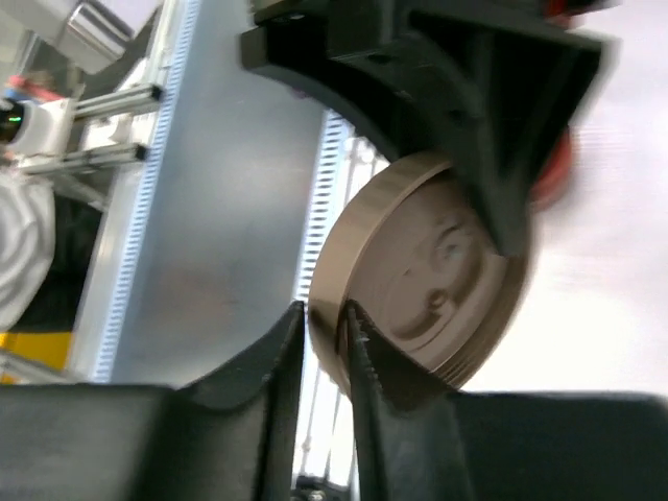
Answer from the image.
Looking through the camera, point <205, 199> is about 65.2 cm away.
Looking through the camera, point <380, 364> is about 9.1 cm away.
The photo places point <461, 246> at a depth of 17.8 cm.
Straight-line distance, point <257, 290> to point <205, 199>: 19.5 cm.
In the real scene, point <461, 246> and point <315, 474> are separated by 38.1 cm, point to point.
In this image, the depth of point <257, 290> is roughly 55.6 cm.
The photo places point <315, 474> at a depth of 45.6 cm.
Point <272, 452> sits 6.7 cm from the camera.
